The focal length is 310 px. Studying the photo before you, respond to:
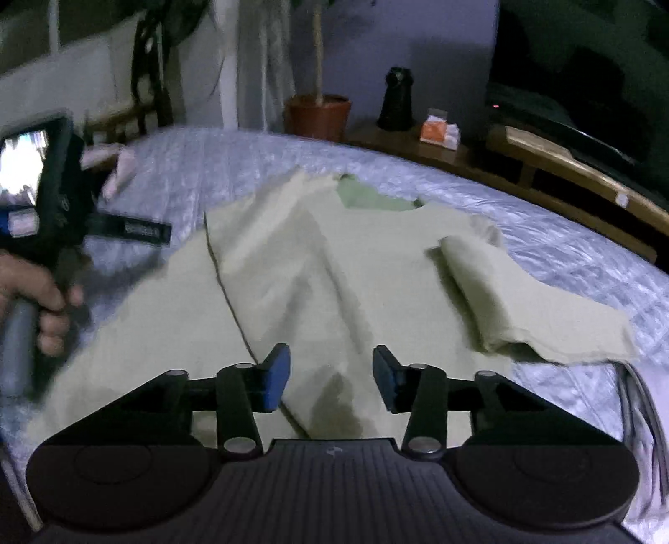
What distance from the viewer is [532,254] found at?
317mm

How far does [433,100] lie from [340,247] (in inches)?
45.76

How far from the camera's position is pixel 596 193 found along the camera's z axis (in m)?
0.63

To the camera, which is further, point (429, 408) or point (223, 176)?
point (223, 176)

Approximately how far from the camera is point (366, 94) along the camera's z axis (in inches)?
47.63

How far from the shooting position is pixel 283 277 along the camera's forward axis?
0.26m

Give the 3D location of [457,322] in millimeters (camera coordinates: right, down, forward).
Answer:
(100, 31, 243)

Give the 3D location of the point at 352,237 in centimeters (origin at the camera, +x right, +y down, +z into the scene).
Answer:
(1.8, -4.9, 32.2)

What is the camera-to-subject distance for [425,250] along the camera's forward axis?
0.31m

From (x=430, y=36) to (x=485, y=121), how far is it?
431 mm

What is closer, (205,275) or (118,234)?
(118,234)

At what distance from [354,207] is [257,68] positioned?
3.428ft

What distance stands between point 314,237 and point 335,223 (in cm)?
3.4

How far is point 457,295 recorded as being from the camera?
0.27 metres

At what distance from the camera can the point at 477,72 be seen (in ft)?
3.10

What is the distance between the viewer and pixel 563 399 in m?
0.19

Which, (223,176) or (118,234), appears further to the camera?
(223,176)

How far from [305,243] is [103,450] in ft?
0.90

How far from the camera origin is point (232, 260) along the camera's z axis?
272 mm

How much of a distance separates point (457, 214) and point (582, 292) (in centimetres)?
18.4

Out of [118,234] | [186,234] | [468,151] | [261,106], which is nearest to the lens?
[118,234]

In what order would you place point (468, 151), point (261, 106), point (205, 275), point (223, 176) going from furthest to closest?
point (261, 106)
point (468, 151)
point (223, 176)
point (205, 275)

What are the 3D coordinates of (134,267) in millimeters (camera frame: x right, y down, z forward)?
(-209, -18, 278)
